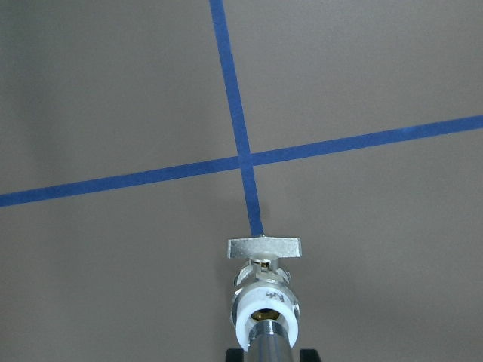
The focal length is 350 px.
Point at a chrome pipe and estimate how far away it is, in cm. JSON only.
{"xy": [267, 344], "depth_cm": 15.8}
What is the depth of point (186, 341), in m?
0.282
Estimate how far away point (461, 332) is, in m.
0.273
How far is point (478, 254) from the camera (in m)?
0.268
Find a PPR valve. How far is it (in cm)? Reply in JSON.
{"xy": [264, 296], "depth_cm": 18.8}
